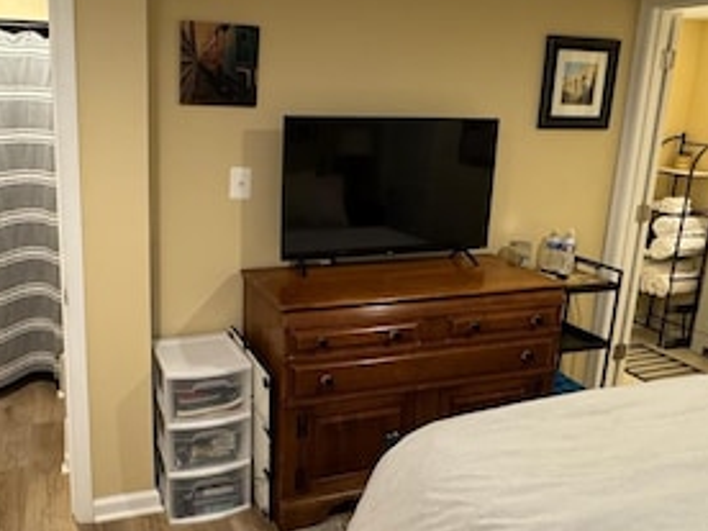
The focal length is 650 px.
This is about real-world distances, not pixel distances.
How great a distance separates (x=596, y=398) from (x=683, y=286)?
9.85 ft

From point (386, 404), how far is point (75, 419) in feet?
3.87

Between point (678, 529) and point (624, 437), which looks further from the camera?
point (624, 437)

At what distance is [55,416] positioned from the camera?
316 cm

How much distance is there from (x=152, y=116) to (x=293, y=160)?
0.57 metres

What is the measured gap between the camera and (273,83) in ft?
8.49

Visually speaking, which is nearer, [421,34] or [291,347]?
[291,347]

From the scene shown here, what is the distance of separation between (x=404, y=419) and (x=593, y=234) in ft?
5.20

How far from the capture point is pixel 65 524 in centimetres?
242

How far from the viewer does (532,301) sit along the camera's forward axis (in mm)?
2724

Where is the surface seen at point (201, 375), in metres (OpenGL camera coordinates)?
(-0.58, -0.40, -2.36)

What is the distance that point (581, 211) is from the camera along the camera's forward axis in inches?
136

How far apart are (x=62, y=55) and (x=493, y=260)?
82.1 inches

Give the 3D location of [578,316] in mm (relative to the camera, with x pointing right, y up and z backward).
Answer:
(1176, -267, -3729)

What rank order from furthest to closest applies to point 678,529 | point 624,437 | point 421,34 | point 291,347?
point 421,34
point 291,347
point 624,437
point 678,529

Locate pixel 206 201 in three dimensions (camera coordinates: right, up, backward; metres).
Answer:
(-0.62, 0.27, -2.57)

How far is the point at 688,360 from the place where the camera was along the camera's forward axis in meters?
4.54

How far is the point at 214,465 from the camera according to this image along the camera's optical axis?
254 centimetres

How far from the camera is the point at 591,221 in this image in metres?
3.52

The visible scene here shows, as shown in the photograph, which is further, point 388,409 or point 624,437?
point 388,409

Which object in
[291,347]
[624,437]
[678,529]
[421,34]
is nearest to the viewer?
[678,529]

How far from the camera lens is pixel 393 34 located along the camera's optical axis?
2.80 metres

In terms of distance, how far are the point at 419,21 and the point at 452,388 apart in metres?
1.56
